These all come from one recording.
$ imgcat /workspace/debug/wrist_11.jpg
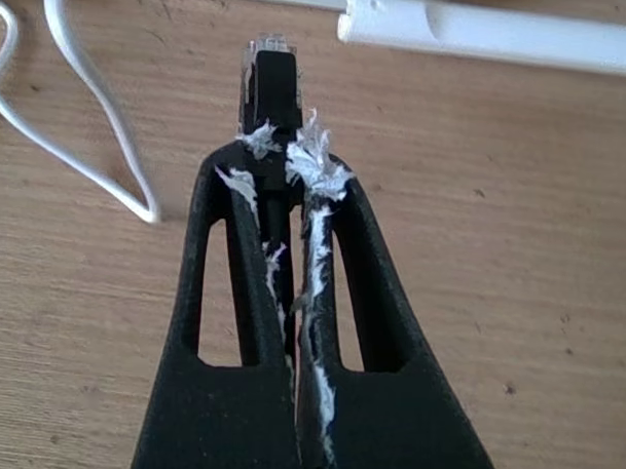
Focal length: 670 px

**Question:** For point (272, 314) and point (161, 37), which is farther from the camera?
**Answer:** Point (161, 37).

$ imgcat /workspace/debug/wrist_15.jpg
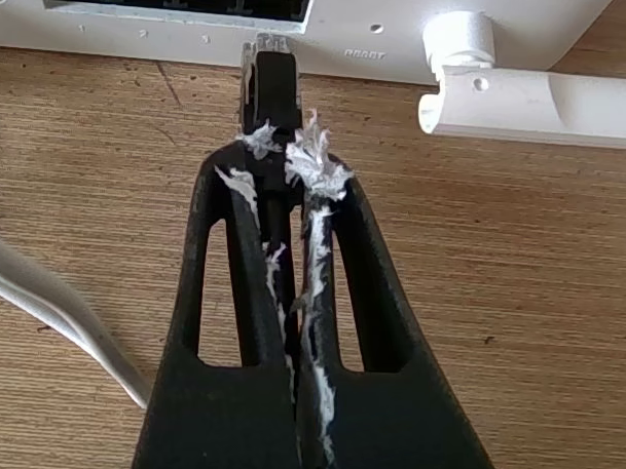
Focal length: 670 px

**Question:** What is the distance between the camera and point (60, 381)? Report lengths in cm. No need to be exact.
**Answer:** 12 centimeters.

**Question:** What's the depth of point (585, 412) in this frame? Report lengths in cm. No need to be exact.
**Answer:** 14 centimeters.

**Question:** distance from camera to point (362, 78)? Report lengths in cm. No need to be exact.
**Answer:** 16 centimeters.

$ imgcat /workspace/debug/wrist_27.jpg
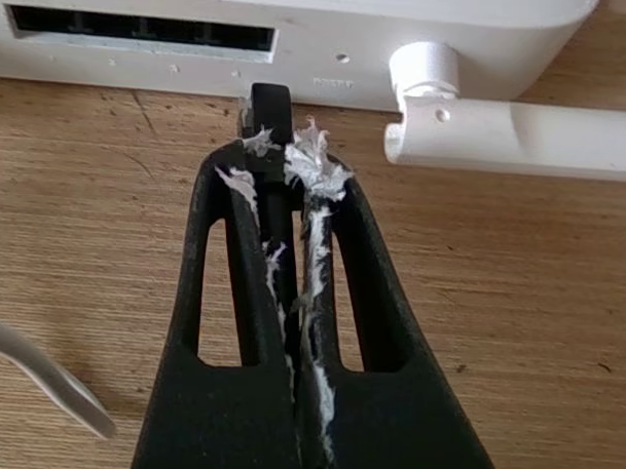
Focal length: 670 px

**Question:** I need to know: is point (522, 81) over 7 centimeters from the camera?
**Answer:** Yes.

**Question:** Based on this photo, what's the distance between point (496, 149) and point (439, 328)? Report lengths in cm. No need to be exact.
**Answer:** 4 centimeters.

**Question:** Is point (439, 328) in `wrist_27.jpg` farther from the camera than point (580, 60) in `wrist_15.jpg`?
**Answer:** No.

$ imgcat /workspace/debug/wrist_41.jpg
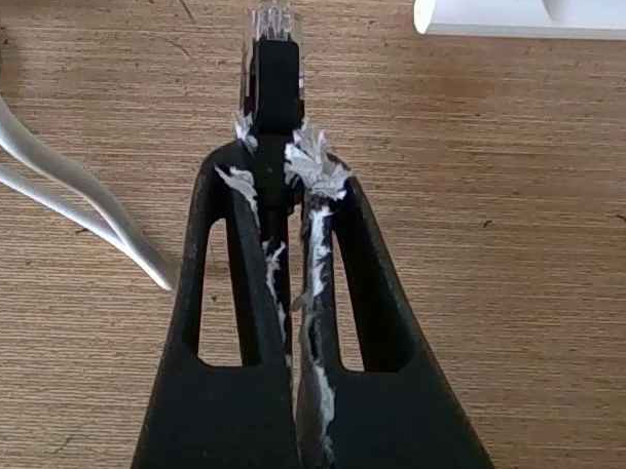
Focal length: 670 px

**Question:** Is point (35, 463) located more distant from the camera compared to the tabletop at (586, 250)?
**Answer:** No.

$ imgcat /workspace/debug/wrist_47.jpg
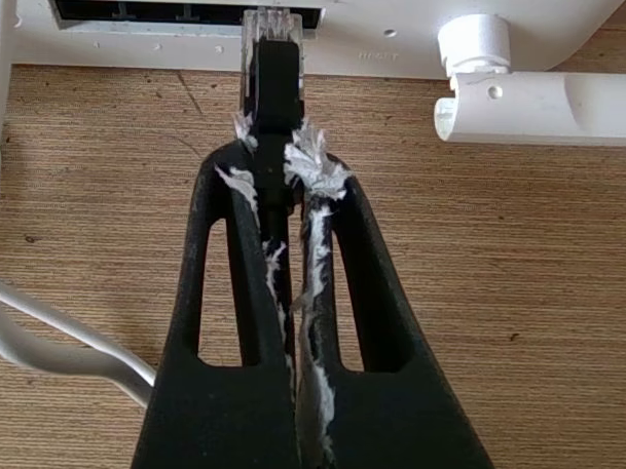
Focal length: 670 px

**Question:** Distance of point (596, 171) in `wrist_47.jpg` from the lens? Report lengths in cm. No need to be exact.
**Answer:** 16 centimeters.

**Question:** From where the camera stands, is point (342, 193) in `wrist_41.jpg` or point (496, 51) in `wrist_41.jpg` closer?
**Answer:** Point (342, 193) in `wrist_41.jpg`.

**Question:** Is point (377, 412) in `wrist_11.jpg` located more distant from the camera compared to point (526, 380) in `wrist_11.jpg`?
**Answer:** No.

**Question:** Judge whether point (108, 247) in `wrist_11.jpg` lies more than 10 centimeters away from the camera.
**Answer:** Yes.

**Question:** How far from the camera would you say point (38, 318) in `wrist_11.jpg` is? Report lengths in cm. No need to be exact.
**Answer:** 16 centimeters.

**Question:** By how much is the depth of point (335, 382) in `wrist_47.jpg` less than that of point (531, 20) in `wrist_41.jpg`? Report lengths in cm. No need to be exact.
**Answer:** 5 centimeters.

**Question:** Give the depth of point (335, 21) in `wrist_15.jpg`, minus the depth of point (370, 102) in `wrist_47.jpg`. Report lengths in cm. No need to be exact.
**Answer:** -2 centimeters.

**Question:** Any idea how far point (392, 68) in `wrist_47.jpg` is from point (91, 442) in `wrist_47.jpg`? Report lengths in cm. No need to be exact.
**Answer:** 10 centimeters.

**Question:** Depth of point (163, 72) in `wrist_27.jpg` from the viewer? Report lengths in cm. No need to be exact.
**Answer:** 14 centimeters.

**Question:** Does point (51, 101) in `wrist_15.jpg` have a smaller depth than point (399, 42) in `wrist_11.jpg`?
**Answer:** Yes.

